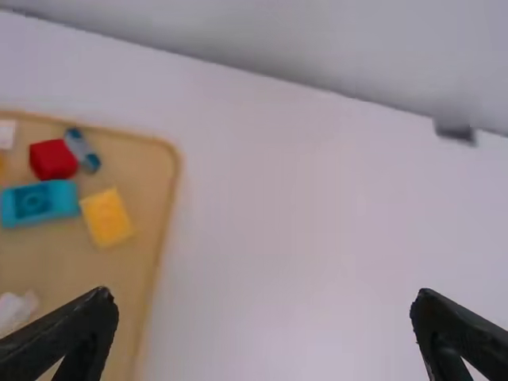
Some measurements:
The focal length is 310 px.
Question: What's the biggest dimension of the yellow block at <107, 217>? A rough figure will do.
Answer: Best guess, 5 cm.

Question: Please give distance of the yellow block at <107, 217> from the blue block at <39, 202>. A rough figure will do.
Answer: Close to 6 cm.

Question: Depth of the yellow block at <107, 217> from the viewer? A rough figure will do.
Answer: It's 28 cm away.

